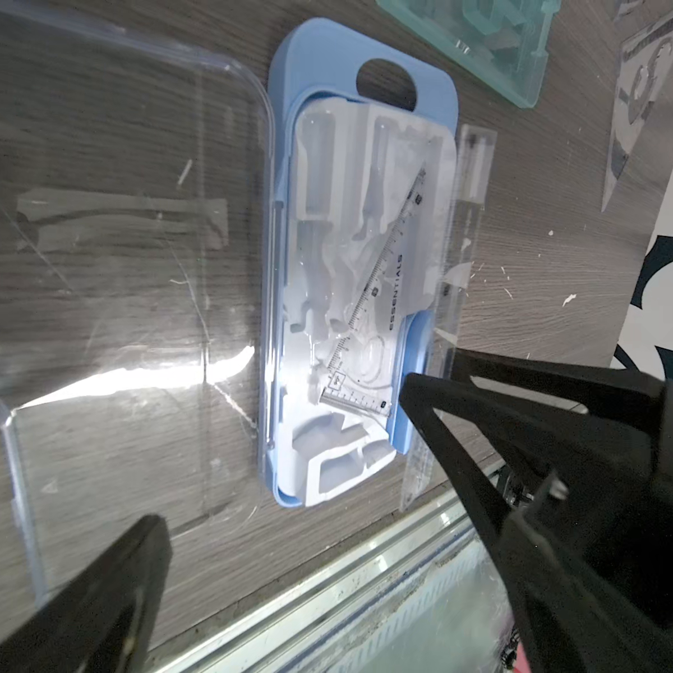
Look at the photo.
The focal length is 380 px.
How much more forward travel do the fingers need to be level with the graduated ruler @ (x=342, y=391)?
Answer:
90 millimeters more.
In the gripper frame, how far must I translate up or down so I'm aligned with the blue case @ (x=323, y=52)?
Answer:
The up/down offset of the blue case @ (x=323, y=52) from the tool axis, in the gripper's own frame, is 109 millimeters up.
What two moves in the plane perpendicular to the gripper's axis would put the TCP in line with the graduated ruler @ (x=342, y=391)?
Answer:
Go 10 millimeters to the right and 22 millimeters down.
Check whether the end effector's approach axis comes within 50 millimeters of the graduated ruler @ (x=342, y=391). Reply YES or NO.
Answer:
YES
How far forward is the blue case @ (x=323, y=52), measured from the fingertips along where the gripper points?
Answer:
100 millimeters in the pointing direction.
